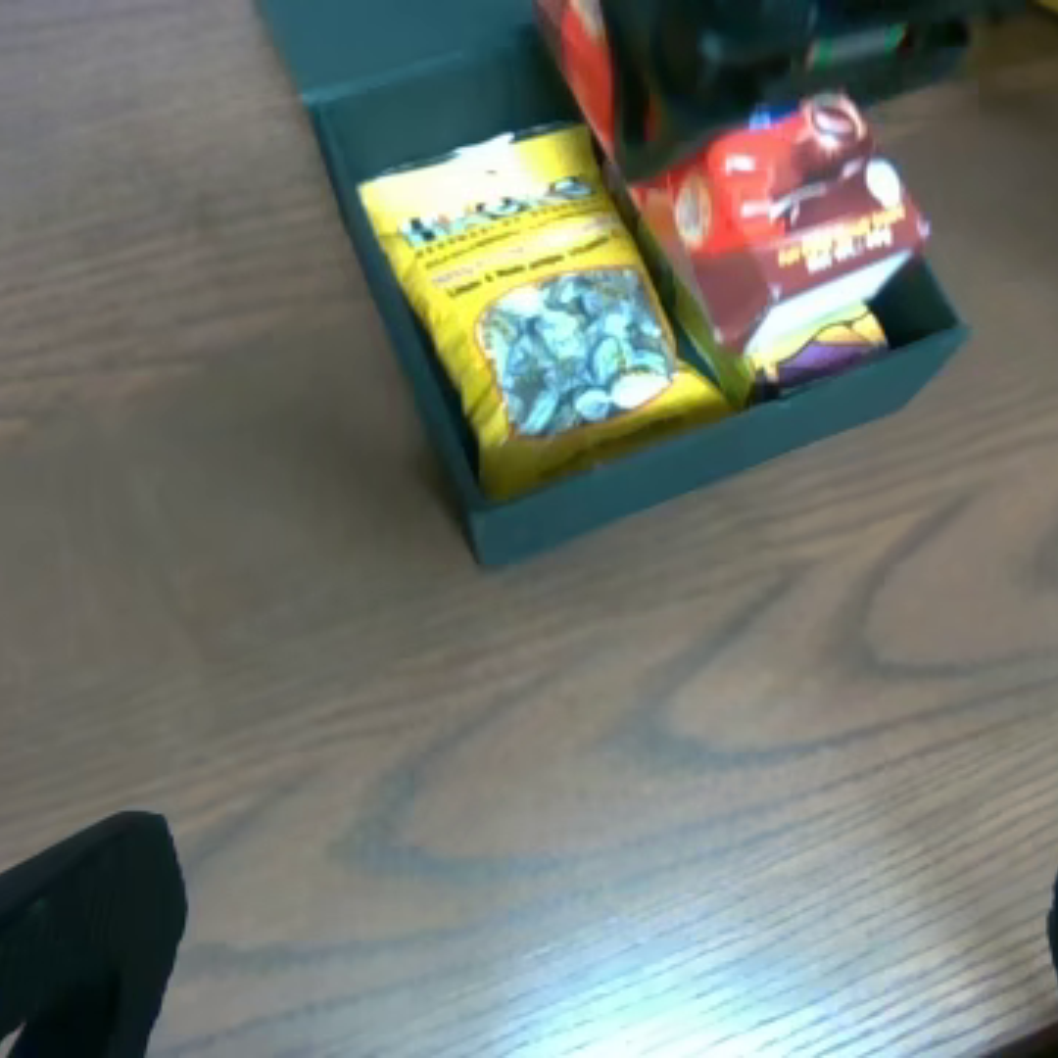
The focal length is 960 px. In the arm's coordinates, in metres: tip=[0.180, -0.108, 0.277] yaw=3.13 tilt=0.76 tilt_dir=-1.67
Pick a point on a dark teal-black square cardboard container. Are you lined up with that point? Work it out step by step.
Dark teal-black square cardboard container: at (421, 74)
Going straight down, the gripper lands at: (544, 839)
Error right in the image ≈ -0.058 m
Error up in the image ≈ 0.287 m
Image right, in the arm's axes = (cos(yaw), sin(yaw)) = (cos(3.13), sin(3.13)) = (-1.000, 0.012)
Image up, in the arm's axes = (-sin(yaw), cos(yaw)) = (-0.012, -1.000)
Move = error right * image right + error up * image up = -0.058 * (-1.000, 0.012) + 0.287 * (-0.012, -1.000) = (0.055, -0.288) m
Target = tip + move = (0.180, -0.108) + (0.055, -0.288) = (0.235, -0.396) m
Length of the move = sqrt(0.055^2 + (-0.288)^2) = 0.293 m
Lined up (within 0.02 m)? 0.293 >= 0.02, so no
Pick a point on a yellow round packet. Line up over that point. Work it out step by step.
Yellow round packet: at (506, 245)
Going straight down, the gripper lands at: (544, 839)
Error right in the image ≈ -0.024 m
Error up in the image ≈ 0.240 m
Image right, in the arm's axes = (cos(yaw), sin(yaw)) = (cos(3.13), sin(3.13)) = (-1.000, 0.012)
Image up, in the arm's axes = (-sin(yaw), cos(yaw)) = (-0.012, -1.000)
Move = error right * image right + error up * image up = -0.024 * (-1.000, 0.012) + 0.240 * (-0.012, -1.000) = (0.021, -0.240) m
Target = tip + move = (0.180, -0.108) + (0.021, -0.240) = (0.201, -0.348) m
Length of the move = sqrt(0.021^2 + (-0.240)^2) = 0.241 m
Lined up already (within 0.02 m)? 0.241 >= 0.02, so no
